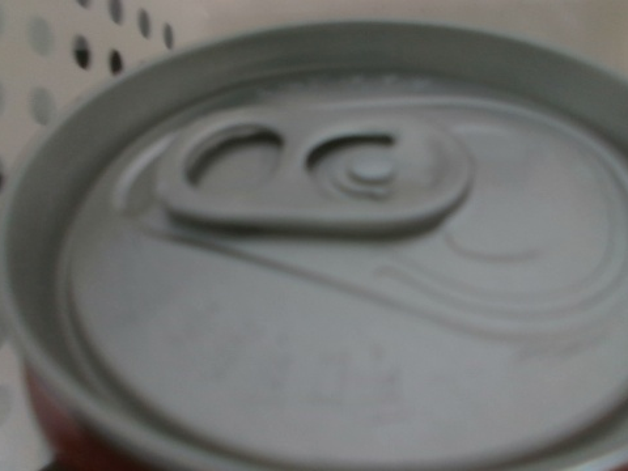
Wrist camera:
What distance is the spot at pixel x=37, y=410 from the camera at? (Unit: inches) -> ~4.4 inches
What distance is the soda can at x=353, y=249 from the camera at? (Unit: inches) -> ~7.0 inches
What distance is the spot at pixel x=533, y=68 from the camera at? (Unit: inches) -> ~6.6 inches
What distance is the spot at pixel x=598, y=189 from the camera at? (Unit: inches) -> ~7.4 inches
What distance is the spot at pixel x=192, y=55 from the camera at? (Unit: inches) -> ~6.1 inches
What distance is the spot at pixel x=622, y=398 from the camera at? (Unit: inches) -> ~5.1 inches
